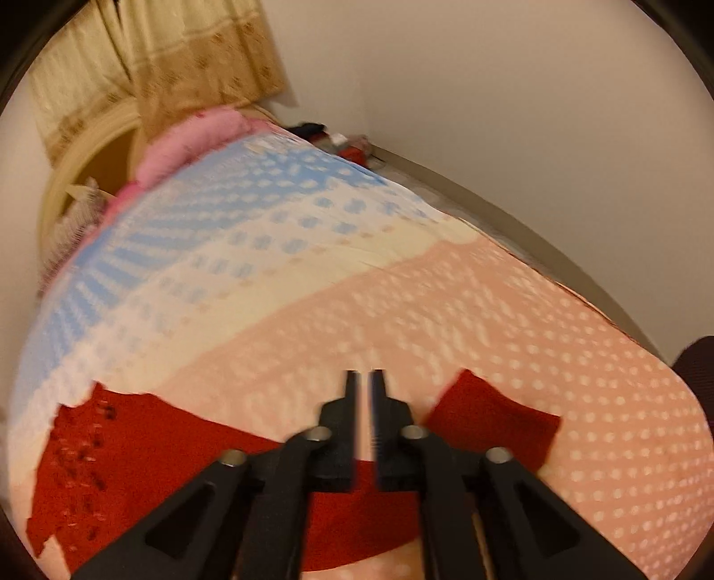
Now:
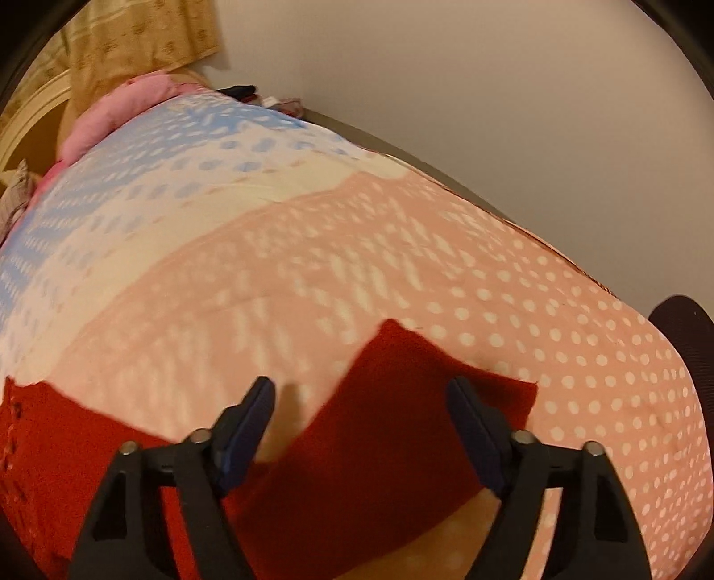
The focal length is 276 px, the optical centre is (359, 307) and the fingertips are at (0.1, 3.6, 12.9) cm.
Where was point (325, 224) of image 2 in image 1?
[418, 291]
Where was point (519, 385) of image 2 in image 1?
[549, 417]
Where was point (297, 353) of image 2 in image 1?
[402, 389]
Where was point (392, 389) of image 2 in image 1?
[465, 416]
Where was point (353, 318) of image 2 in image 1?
[440, 366]
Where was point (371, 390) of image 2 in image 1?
[451, 416]
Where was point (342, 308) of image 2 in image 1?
[433, 359]
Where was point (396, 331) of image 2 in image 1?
[469, 377]
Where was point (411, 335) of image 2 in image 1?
[479, 380]
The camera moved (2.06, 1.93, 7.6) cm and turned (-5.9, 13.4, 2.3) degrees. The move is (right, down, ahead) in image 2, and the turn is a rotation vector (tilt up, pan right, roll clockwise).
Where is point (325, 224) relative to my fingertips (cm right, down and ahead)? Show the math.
Match in image 1: (418, 291)
Lens distortion: small
Without the rotation = (418, 291) rotated by (5.9, -13.4, -2.3) degrees = (352, 262)
Parallax in y = 262 - 224 = 38 px
Pixels from centre = 262 - 307 = -45 px
Depth = (focal length · move down - pixels from centre · move ahead) / parallax = (276 · 1.93 - (-45) · 7.6) / 38 = (532.68 - (-342)) / 38 = 874.68 / 38 = 23.0 cm
Right of the camera ≈ -3.0 cm
Down from the camera ≈ -7.2 cm
Offset = (right, down, depth) - fingertips = (-3.0, -7.2, 23.0) - (0.1, 3.6, 12.9) = (-3.1, -10.8, 10.1) cm
Is that point where the fingertips would close? no
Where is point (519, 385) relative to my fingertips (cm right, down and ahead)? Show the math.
Match in image 1: (549, 417)
Lens distortion: too large to triangulate
Depth ≈ 13.6 cm
Right of the camera ≈ 9.3 cm
Down from the camera ≈ 4.5 cm
Offset = (right, down, depth) - fingertips = (9.3, 4.5, 13.6) - (0.1, 3.6, 12.9) = (9.2, 0.9, 0.7) cm
Is that point where the fingertips would close? no
